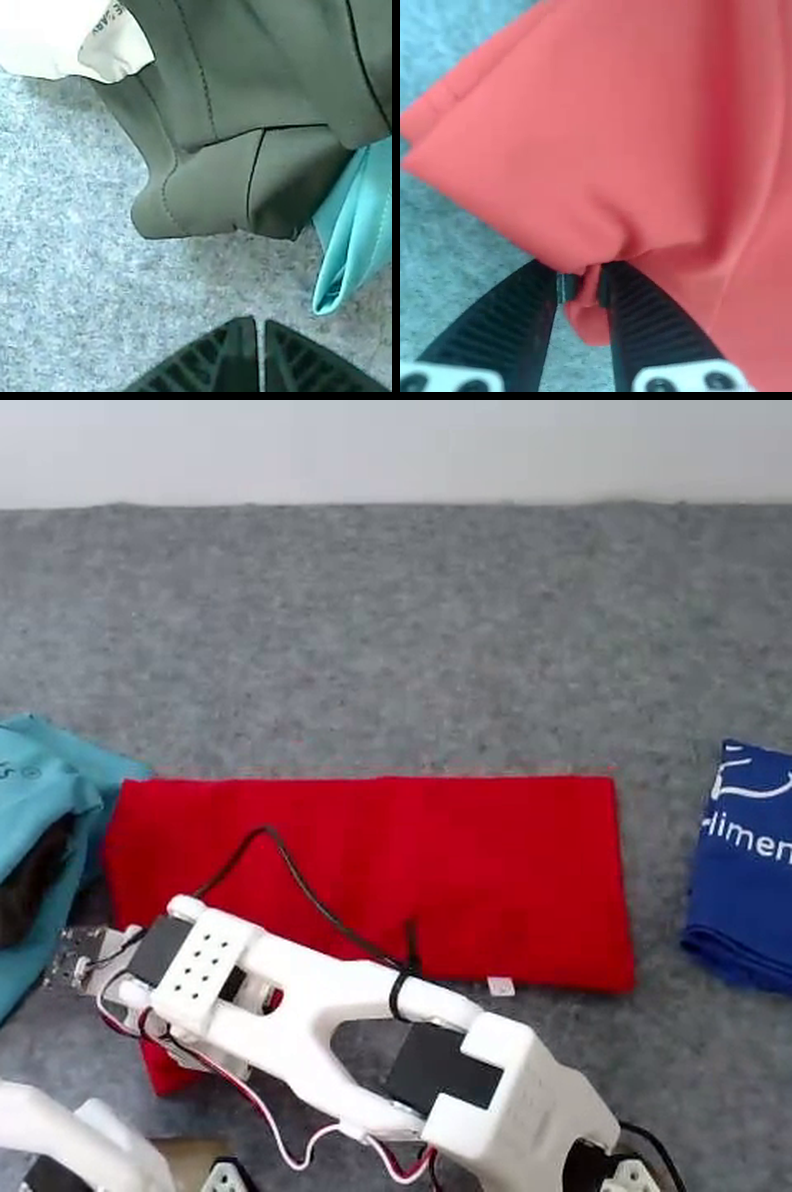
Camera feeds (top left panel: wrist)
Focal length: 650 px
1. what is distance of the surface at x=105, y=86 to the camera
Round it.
Around 25 cm.
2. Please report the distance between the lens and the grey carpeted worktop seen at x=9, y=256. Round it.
Around 29 cm.
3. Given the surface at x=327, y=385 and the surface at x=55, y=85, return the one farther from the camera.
The surface at x=55, y=85.
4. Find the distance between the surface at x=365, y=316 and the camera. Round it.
Around 23 cm.
